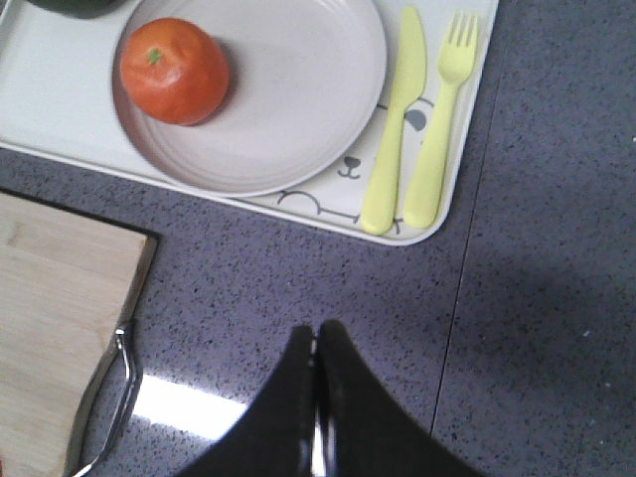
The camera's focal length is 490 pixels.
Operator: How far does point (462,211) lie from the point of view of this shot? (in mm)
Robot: I'd estimate 332mm.
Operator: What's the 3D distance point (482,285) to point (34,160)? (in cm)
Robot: They're about 34.4cm apart.
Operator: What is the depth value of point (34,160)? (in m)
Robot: About 0.382m from the camera.
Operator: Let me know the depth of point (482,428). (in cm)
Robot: Looks like 30.0cm.
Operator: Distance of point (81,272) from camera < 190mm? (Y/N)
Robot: N
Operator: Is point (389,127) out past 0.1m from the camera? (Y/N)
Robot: Y
